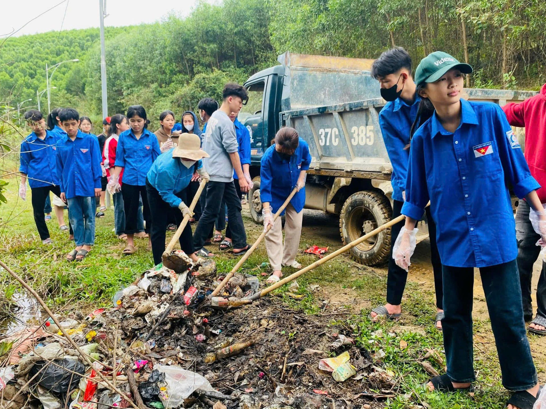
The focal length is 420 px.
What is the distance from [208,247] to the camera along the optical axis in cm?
608

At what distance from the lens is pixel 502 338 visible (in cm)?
218

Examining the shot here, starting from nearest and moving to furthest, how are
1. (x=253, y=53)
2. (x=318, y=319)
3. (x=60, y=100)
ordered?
(x=318, y=319)
(x=253, y=53)
(x=60, y=100)

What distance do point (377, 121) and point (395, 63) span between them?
72.3 inches

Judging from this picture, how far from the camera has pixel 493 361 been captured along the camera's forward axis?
9.24ft

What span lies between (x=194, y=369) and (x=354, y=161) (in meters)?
3.36

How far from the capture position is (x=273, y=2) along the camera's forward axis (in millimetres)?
22957

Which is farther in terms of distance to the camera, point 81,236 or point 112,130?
point 112,130

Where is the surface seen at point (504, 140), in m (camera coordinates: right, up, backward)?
(1.22, 0.34, -2.19)

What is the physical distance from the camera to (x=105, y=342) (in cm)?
299

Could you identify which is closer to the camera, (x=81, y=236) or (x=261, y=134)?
(x=81, y=236)

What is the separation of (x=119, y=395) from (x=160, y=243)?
231 cm

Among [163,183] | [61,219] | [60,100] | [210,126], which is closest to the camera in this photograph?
[163,183]

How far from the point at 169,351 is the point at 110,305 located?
4.11 feet

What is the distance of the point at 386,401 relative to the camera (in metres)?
2.40

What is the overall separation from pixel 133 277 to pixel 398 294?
2916 mm

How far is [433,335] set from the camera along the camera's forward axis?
10.3 feet

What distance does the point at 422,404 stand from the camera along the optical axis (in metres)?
2.35

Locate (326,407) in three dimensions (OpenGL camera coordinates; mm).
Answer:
(298, -1144, -2356)

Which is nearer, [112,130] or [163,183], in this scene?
[163,183]

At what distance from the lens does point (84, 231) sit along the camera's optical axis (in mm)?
5632

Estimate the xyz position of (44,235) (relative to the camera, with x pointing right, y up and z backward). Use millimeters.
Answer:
(-3371, -462, -6262)

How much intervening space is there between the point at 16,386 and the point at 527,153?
376 cm
